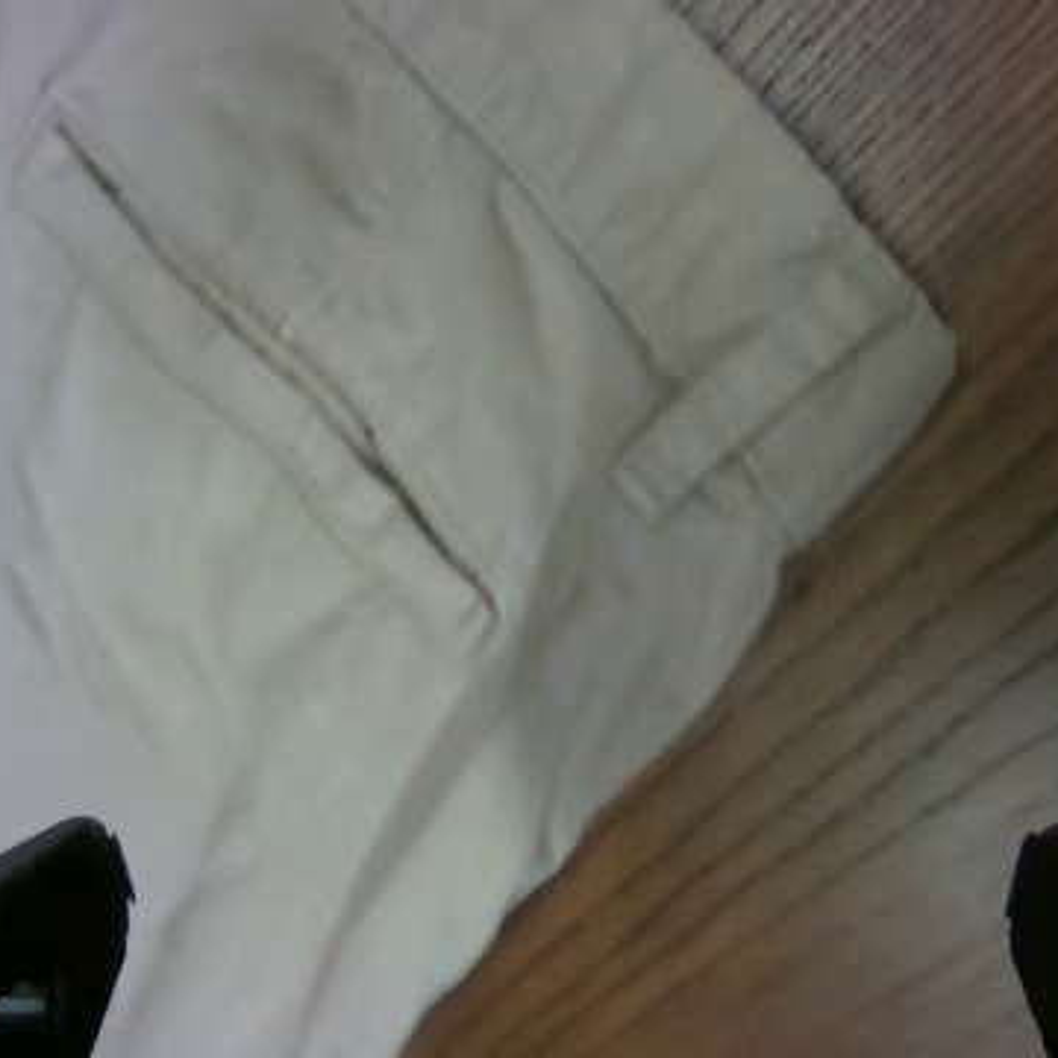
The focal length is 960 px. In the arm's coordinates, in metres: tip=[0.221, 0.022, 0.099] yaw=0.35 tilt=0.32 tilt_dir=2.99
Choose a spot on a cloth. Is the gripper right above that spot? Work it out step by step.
Cloth: at (286, 365)
Going straight down, the gripper lands at: (717, 565)
Error right in the picture ≈ -0.096 m
Error up in the picture ≈ 0.036 m
Picture right, in the arm's axes = (cos(yaw), sin(yaw)) = (cos(0.35), sin(0.35)) = (0.939, 0.343)
Picture up, in the arm's axes = (-sin(yaw), cos(yaw)) = (-0.343, 0.939)
Move = error right × picture right + error up × picture up = -0.096 × (0.939, 0.343) + 0.036 × (-0.343, 0.939) = (-0.102, 0.001) m
Goal = tip + move = (0.221, 0.022) + (-0.102, 0.001) = (0.119, 0.023) m
Distance to move = √((-0.102)² + 0.001²) = 0.102 m
Lined up (within 0.02 m)? 0.102 ≥ 0.02, so no
